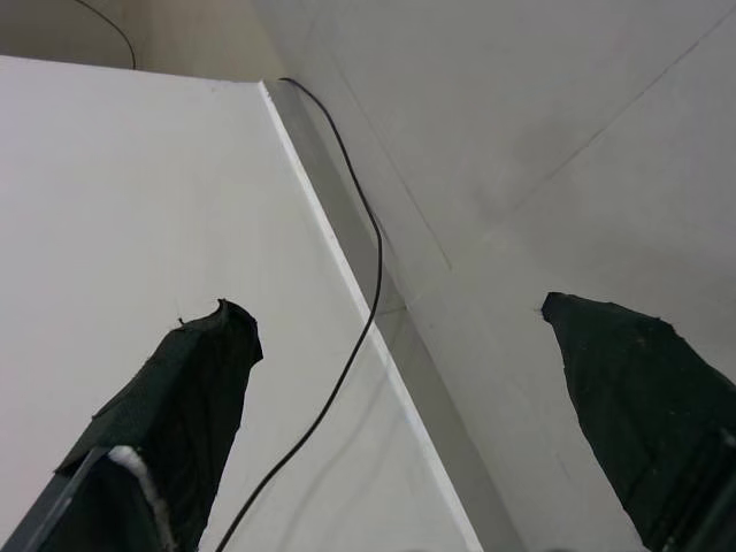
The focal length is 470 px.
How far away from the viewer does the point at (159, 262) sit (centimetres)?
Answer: About 59 centimetres
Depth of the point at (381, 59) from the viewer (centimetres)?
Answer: About 82 centimetres
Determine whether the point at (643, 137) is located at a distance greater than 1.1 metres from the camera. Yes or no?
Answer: No
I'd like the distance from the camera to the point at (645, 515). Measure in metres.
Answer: About 0.07 metres
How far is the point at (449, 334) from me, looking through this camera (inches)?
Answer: About 31 inches
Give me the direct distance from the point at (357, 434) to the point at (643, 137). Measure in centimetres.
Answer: About 48 centimetres
